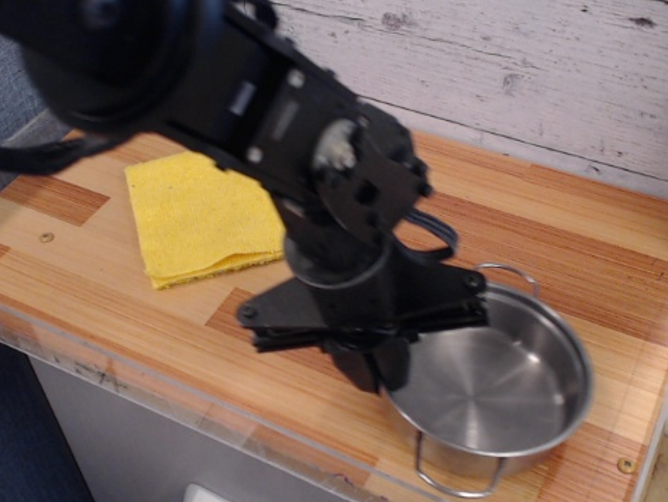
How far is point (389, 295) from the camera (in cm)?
33.1
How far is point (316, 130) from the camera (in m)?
0.232
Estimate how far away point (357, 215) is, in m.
0.268
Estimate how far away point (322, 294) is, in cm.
32.1
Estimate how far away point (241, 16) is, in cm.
20.0
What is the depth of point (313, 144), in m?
0.234
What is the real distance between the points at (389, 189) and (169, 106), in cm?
11.2
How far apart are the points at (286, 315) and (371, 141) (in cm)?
11.6
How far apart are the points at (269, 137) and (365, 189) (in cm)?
6.7
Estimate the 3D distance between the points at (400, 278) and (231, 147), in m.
0.143
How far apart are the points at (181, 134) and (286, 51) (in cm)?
3.3
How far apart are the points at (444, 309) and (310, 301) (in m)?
0.056
